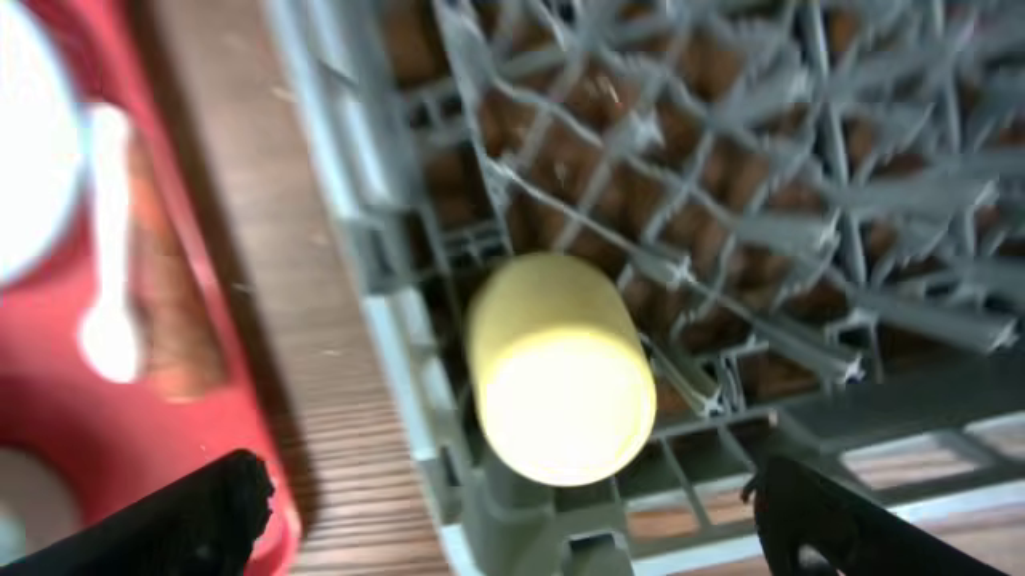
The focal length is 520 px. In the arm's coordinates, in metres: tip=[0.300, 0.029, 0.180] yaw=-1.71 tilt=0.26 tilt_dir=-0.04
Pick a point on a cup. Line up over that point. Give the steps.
Cup: pixel (561, 372)
Going straight down, the gripper lands at: (514, 363)
Error right in the picture ≈ 0.014 m
Error up in the picture ≈ -0.002 m
Picture right, in the arm's axes = (cos(yaw), sin(yaw)) = (cos(-1.71), sin(-1.71)) = (-0.139, -0.990)
Picture up, in the arm's axes = (-sin(yaw), cos(yaw)) = (0.990, -0.139)
Move = error right × picture right + error up × picture up = 0.014 × (-0.139, -0.990) + (-0.002) × (0.990, -0.139) = (-0.004, -0.014) m
Goal = tip + move = (0.300, 0.029) + (-0.004, -0.014) = (0.296, 0.015) m
Length of the move = √((-0.004)² + (-0.014)²) = 0.015 m
Lined up before moving (within 0.02 m)? 0.015 < 0.02, so yes
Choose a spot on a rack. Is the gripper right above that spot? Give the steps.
Rack: pixel (897, 192)
Going straight down, the gripper lands at: (514, 363)
Error right in the picture ≈ 0.186 m
Error up in the picture ≈ 0.054 m
Picture right, in the arm's axes = (cos(yaw), sin(yaw)) = (cos(-1.71), sin(-1.71)) = (-0.139, -0.990)
Picture up, in the arm's axes = (-sin(yaw), cos(yaw)) = (0.990, -0.139)
Move = error right × picture right + error up × picture up = 0.186 × (-0.139, -0.990) + 0.054 × (0.990, -0.139) = (0.028, -0.192) m
Goal = tip + move = (0.300, 0.029) + (0.028, -0.192) = (0.328, -0.163) m
Length of the move = √(0.028² + (-0.192)²) = 0.194 m
Lined up (within 0.02 m)? 0.194 ≥ 0.02, so no
